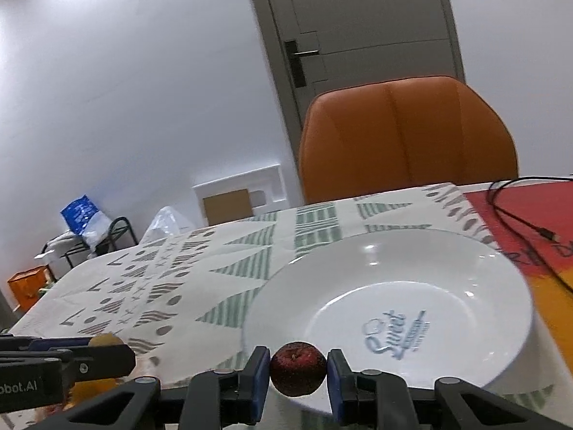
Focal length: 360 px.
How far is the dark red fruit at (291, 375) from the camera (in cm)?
13.3
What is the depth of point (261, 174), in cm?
172.3
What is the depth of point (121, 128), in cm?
166.0
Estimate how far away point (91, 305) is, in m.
0.433
